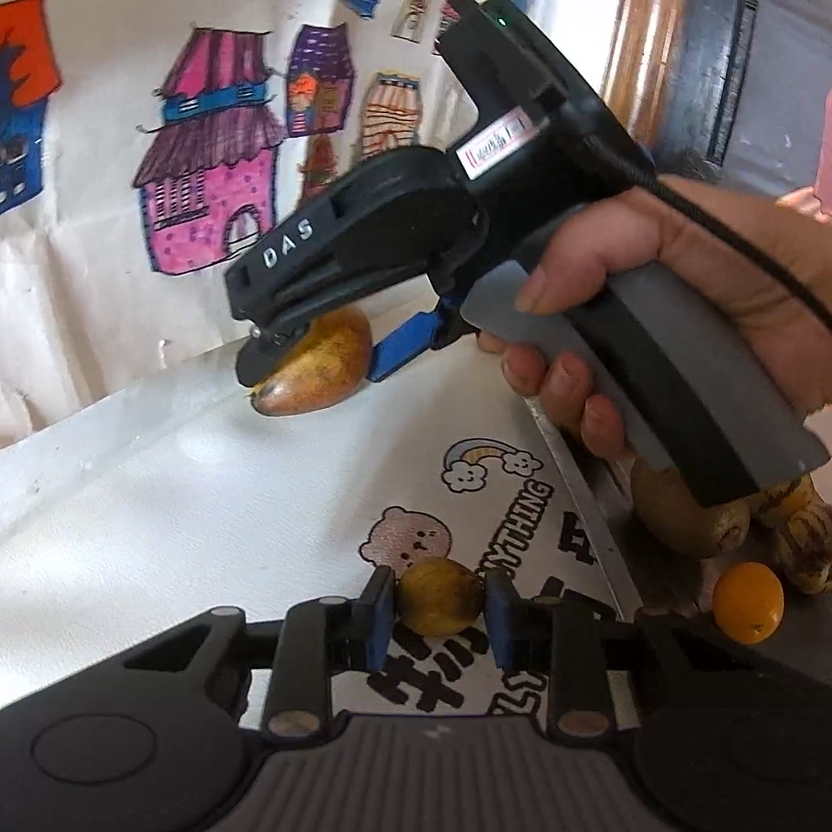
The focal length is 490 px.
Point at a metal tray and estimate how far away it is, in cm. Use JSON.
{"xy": [573, 465], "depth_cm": 23.0}
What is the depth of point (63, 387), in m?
0.135
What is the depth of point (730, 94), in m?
0.488
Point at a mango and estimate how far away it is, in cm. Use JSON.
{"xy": [318, 366], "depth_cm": 22.6}
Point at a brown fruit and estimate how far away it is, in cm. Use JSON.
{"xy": [687, 526], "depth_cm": 19.0}
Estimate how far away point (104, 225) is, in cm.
13.7
